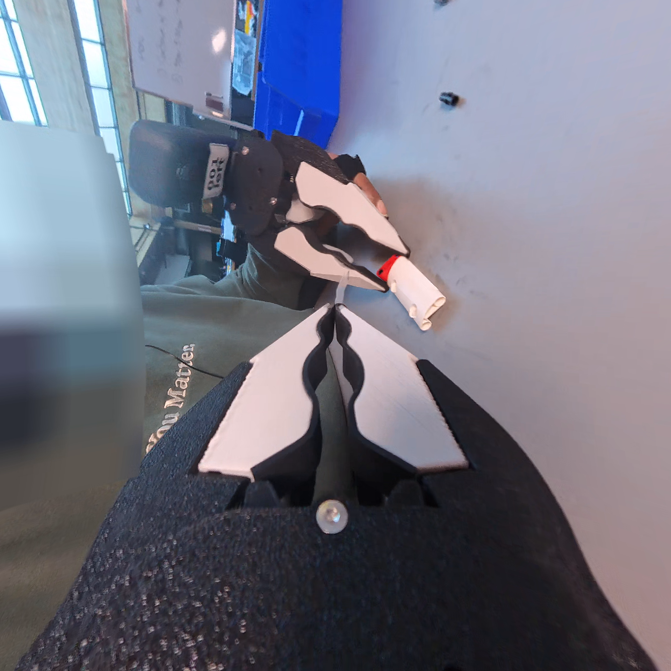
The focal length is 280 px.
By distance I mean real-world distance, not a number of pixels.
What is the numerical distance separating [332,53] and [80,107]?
18.677 ft

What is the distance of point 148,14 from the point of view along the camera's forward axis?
65.72 inches

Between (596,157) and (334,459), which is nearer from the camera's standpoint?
(596,157)

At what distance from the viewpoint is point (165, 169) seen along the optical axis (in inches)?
6.43

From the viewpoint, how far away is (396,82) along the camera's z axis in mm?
241

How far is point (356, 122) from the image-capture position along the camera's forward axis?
0.323 meters

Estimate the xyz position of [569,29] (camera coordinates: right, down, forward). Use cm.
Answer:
(9.4, -12.3, 11.3)

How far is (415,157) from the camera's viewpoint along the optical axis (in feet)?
0.683

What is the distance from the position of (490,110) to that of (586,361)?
13.5 cm

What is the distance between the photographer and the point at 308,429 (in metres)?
0.072

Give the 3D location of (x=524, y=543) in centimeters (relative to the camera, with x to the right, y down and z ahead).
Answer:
(3.5, 3.8, 5.2)

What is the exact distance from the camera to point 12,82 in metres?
3.847

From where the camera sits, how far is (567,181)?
0.360ft

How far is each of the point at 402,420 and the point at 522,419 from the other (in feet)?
0.253

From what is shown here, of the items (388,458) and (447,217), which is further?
(447,217)

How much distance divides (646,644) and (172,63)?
109.03 inches

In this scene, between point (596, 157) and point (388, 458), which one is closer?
point (388, 458)

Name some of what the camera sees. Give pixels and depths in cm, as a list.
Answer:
- blue bin (301, 72): 35.7 cm
- thin sticker (342, 287): 22.4 cm
- green shirt (217, 326): 37.5 cm
